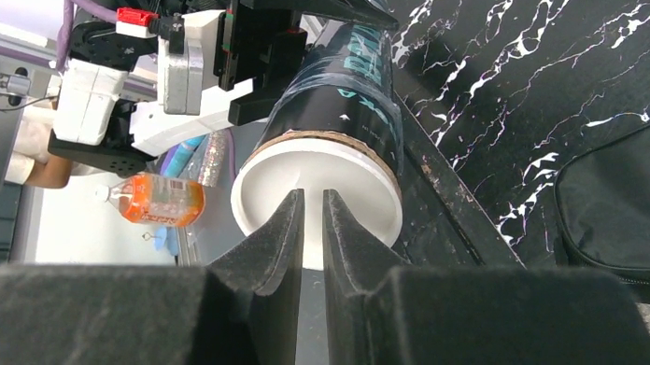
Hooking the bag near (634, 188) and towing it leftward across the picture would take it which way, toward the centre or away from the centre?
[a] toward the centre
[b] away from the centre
a
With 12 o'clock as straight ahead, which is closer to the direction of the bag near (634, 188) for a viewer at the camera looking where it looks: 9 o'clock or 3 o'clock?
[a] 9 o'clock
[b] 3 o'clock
b
